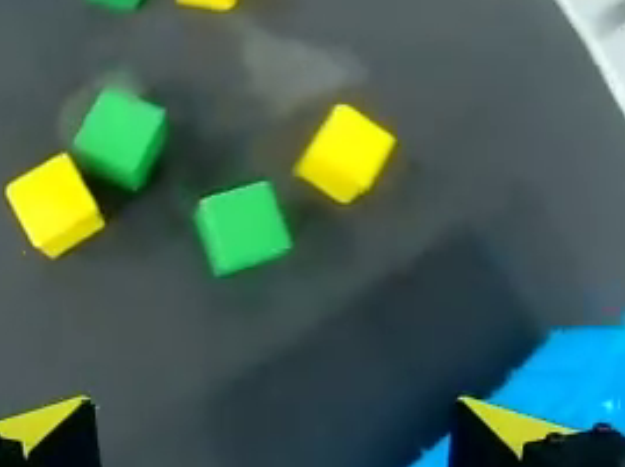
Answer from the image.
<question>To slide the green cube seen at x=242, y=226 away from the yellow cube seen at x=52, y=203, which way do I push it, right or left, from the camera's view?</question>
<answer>right</answer>
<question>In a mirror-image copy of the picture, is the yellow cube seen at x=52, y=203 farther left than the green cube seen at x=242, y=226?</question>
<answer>no</answer>
